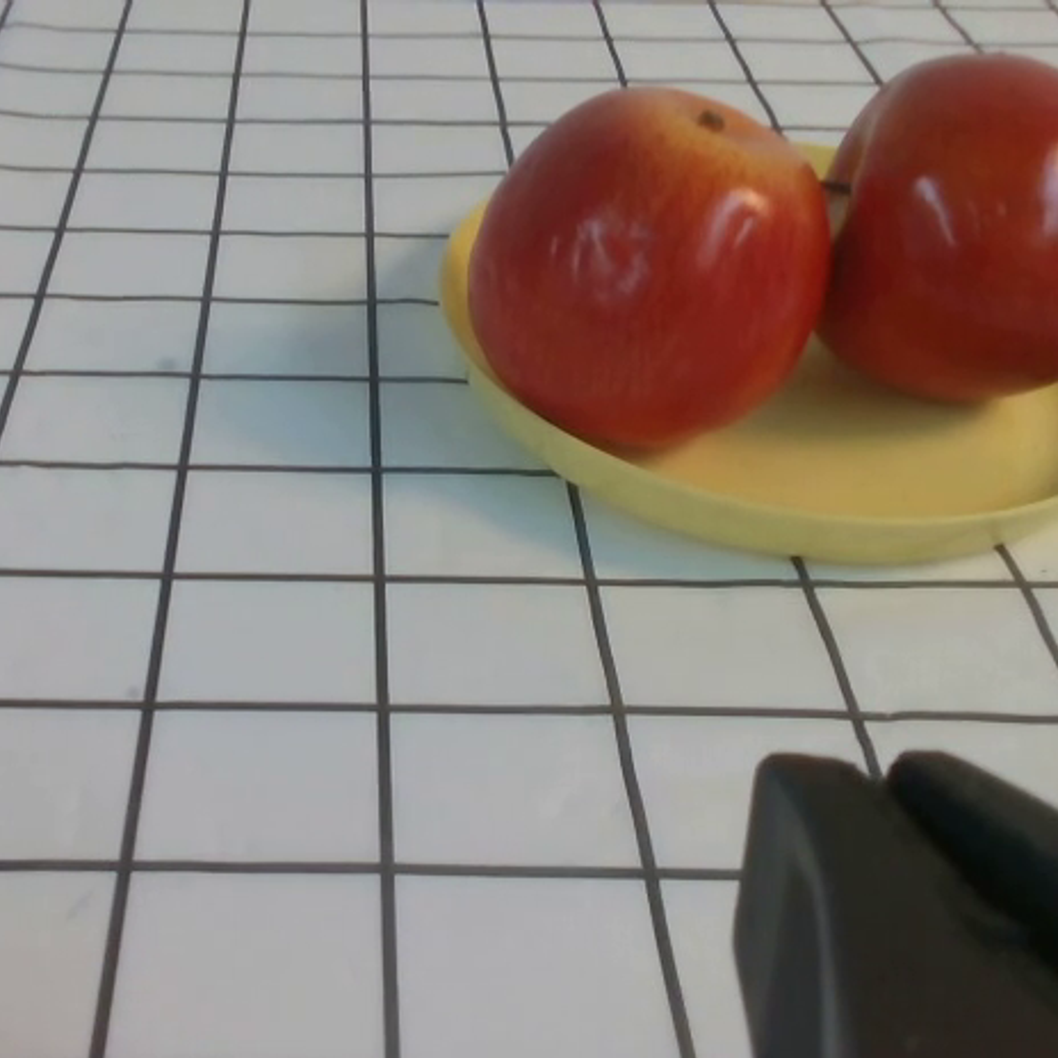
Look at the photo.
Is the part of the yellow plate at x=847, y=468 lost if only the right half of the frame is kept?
No

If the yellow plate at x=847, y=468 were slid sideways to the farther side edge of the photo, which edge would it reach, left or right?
Left

